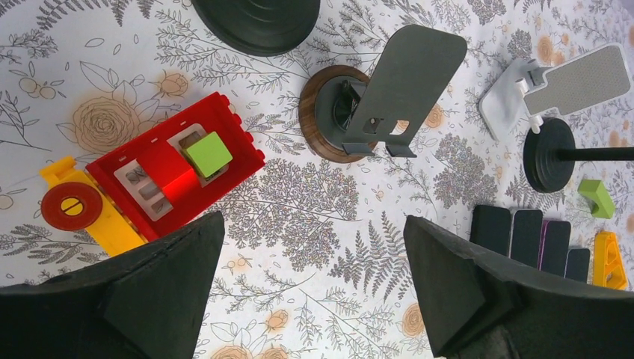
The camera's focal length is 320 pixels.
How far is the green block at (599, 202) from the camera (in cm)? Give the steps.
Physical size ≈ 7.9 cm
Edge pixels: (586, 179), (609, 219)
Size in the image = √((609 − 586)² + (219 − 179)²) = 46 px
Depth = focal length × physical size ÷ size in the image = 320 × 7.9 ÷ 46 = 55.0 cm
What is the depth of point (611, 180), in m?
0.58
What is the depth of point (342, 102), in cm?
29.9
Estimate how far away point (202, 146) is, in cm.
23.0
